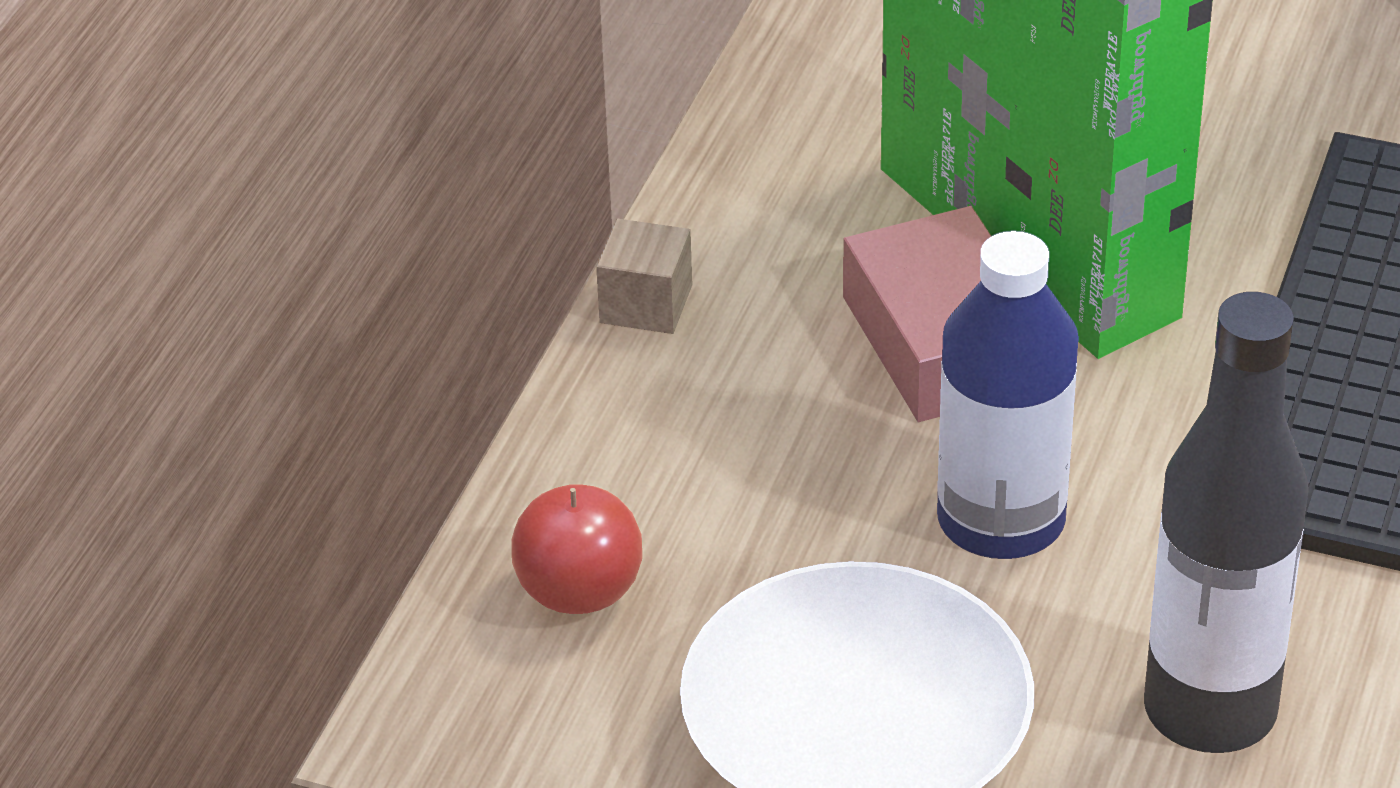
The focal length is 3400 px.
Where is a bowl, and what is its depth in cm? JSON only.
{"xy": [857, 682], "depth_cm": 153.3}
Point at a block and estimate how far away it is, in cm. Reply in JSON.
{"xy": [644, 276], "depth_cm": 169.4}
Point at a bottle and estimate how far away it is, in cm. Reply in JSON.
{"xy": [1007, 406], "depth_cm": 152.8}
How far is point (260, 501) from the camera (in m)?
1.87
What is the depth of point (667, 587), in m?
1.59
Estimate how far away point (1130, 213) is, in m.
1.64
